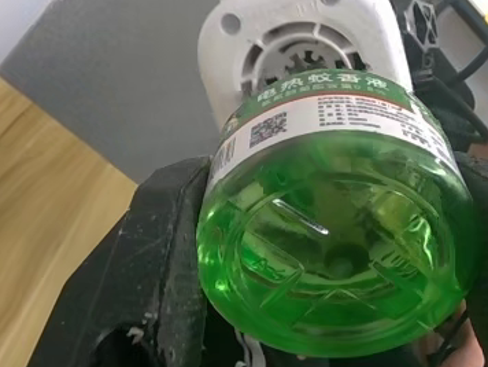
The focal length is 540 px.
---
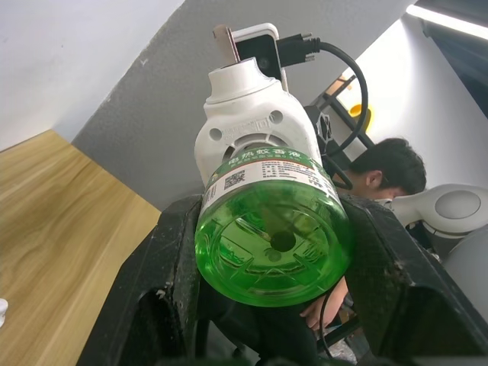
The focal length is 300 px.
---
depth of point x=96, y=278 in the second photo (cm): 39
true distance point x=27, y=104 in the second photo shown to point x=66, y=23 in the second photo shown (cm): 13
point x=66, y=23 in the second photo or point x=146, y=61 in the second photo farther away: point x=146, y=61 in the second photo
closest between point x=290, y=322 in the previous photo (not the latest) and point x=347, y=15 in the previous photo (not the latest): point x=290, y=322 in the previous photo (not the latest)
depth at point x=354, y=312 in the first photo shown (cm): 9
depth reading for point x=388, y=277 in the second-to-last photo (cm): 9
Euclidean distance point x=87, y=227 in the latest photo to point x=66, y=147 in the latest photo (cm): 18
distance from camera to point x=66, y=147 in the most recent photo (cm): 54
